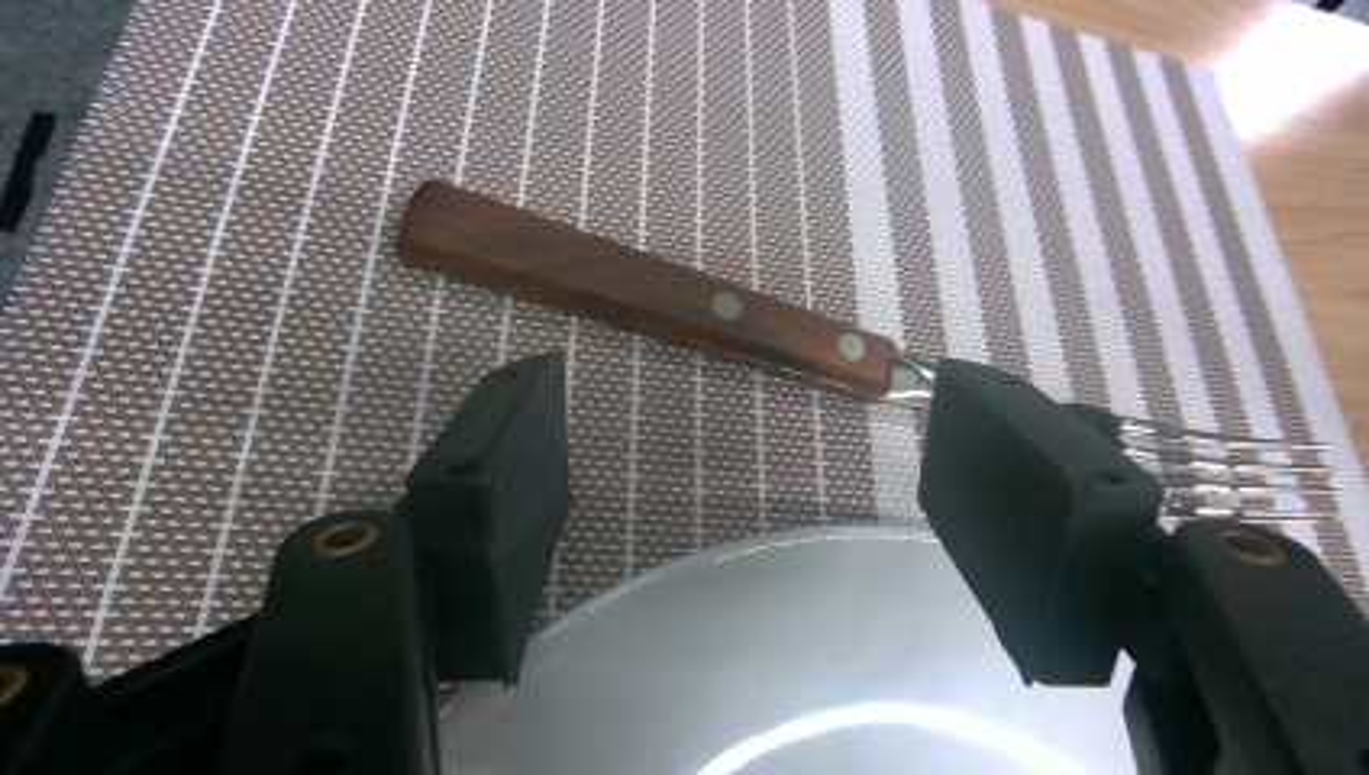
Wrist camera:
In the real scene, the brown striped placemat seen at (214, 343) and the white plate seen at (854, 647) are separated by 12.1 cm, point to point.
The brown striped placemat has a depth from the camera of 11.8 cm.
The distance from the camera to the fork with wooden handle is 12.7 cm.
